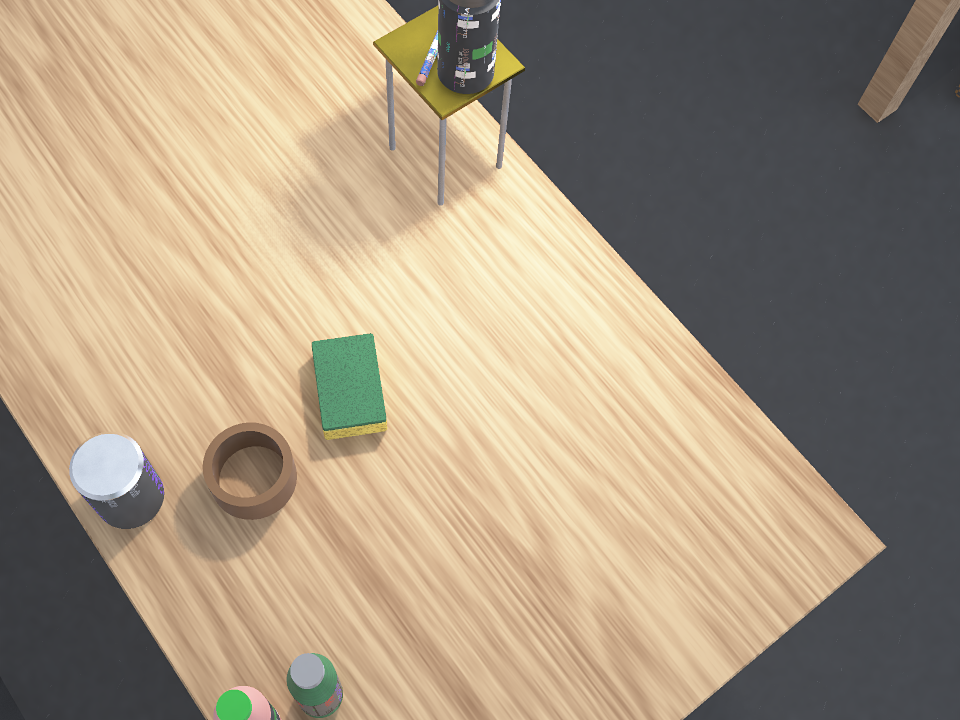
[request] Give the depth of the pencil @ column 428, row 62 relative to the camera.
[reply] Roughly 124 centimeters
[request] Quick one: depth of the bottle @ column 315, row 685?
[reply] Roughly 102 centimeters
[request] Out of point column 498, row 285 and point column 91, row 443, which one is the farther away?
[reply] Point column 498, row 285
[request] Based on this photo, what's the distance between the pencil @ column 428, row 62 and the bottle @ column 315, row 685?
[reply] Roughly 67 centimeters
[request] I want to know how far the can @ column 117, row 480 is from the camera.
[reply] Roughly 113 centimeters
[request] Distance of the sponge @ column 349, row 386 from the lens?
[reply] Roughly 126 centimeters
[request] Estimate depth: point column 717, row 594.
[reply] Roughly 122 centimeters
